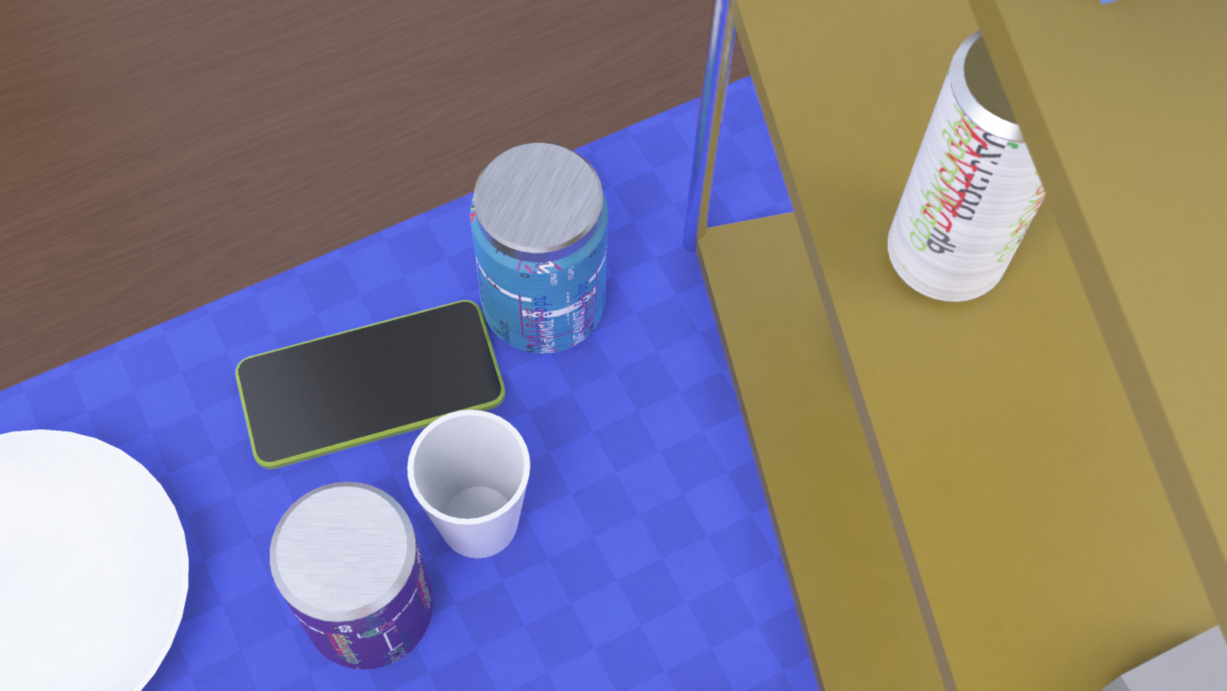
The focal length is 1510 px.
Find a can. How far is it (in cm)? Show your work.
Pixel: (353, 574)
Opposite edges: (294, 613), (415, 537)
Size in pixels = √((415 - 294)² + (613 - 537)²) = 143 px
True size ≈ 7.0 cm
Distance = focal length × true size / size in pixels = 1510 × 7.0 / 143 = 73.9 cm
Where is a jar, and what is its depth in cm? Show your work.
Pixel: (540, 246)
Opposite edges: (474, 247), (606, 247)
Size in pixels = 606 - 474 = 132 px
True size ≈ 7.4 cm
Distance = focal length × true size / size in pixels = 1510 × 7.4 / 132 = 84.7 cm
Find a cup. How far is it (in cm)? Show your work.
Pixel: (471, 480)
Opposite edges: (450, 546), (481, 411)
Size in pixels = √((481 - 450)² + (546 - 411)²) = 139 px
True size ≈ 8.0 cm
Distance = focal length × true size / size in pixels = 1510 × 8.0 / 139 = 86.9 cm
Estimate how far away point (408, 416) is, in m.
0.907
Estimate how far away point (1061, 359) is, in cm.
65.1
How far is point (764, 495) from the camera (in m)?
0.898
